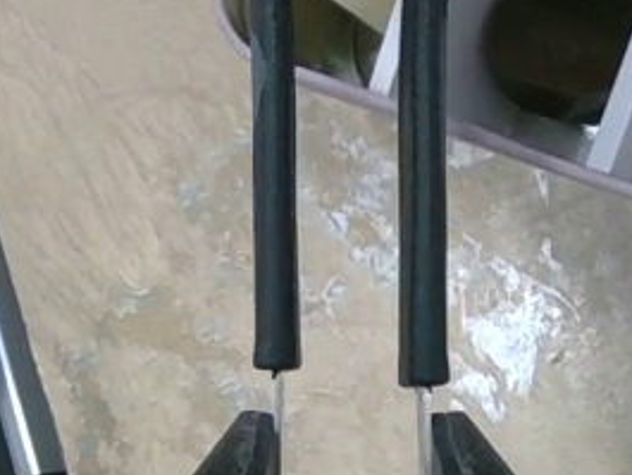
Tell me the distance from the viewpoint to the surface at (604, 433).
21.6 cm
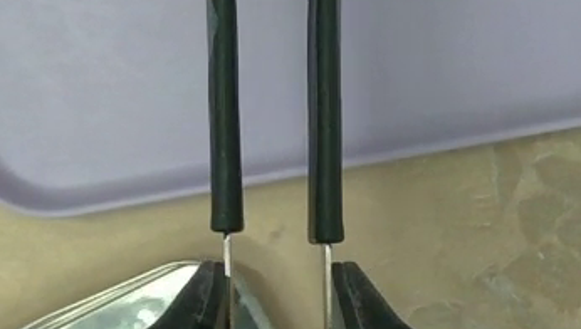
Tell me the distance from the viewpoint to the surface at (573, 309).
24.5 cm
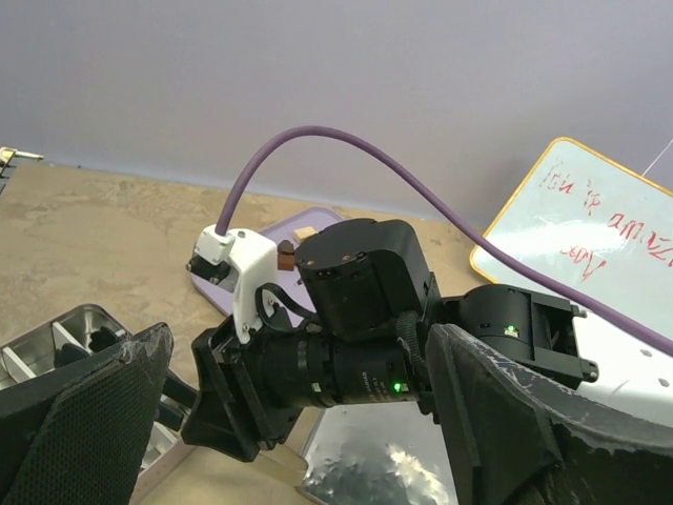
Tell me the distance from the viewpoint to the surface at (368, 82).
71.6 cm
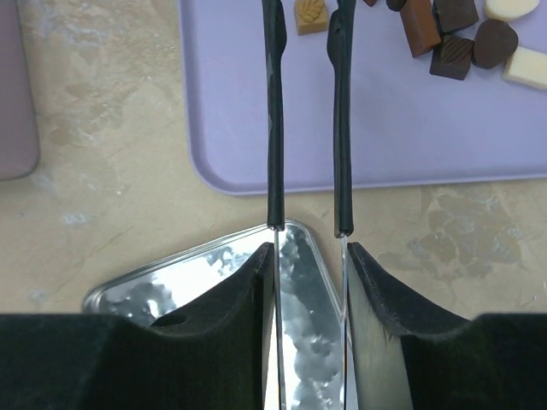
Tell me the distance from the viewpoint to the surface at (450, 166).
27.1 cm
